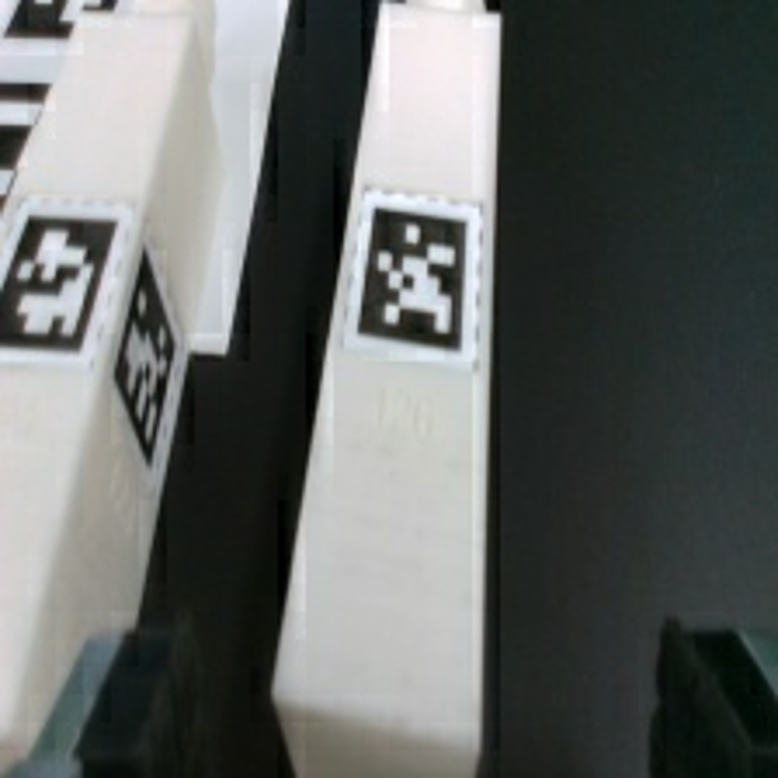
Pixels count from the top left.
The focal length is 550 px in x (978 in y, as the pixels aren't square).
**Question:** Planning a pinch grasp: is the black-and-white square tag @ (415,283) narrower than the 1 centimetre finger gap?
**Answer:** No

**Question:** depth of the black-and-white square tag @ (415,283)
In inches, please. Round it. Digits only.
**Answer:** 4

